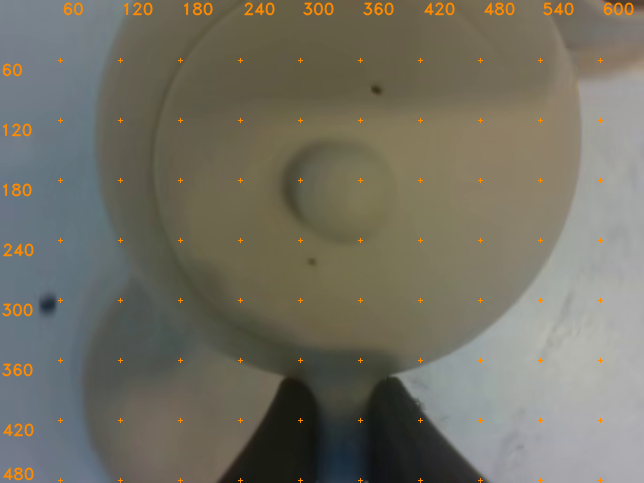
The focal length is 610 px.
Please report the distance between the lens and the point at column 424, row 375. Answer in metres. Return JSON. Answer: {"value_m": 0.238}
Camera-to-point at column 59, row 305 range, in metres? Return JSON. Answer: {"value_m": 0.238}
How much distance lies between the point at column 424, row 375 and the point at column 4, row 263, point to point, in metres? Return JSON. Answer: {"value_m": 0.168}
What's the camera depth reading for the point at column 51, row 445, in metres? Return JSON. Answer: {"value_m": 0.242}
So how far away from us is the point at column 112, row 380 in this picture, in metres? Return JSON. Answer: {"value_m": 0.237}
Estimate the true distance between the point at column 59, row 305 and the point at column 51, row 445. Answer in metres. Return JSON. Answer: {"value_m": 0.055}
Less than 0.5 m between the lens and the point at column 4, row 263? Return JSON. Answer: {"value": true}
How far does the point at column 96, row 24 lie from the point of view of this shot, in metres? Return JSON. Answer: {"value_m": 0.230}
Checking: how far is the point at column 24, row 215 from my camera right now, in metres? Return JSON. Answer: {"value_m": 0.236}
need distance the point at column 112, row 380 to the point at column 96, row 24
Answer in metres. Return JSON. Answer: {"value_m": 0.135}
